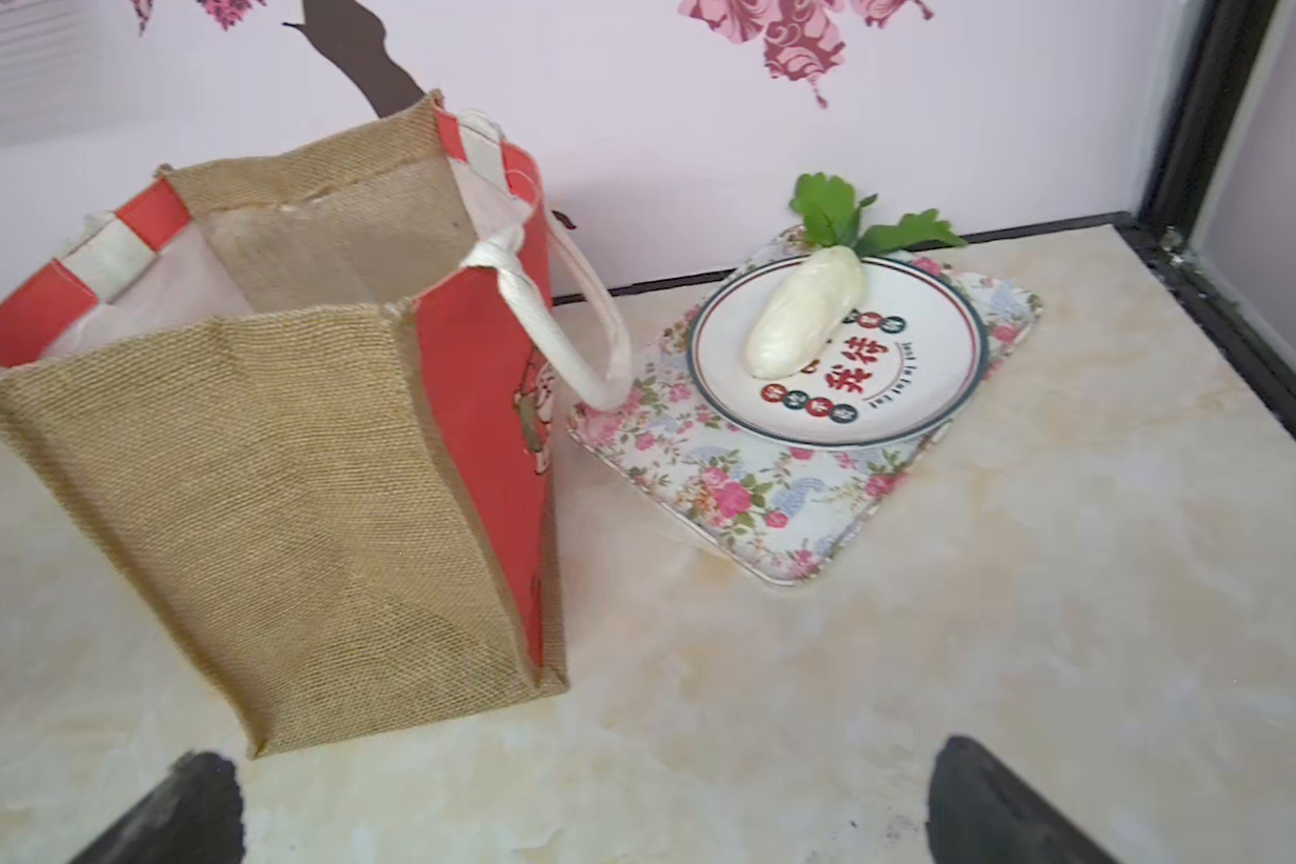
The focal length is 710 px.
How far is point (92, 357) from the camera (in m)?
0.27
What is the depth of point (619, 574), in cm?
44.5
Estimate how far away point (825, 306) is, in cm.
50.3
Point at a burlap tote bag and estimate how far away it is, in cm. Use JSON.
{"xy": [262, 377], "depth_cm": 28.5}
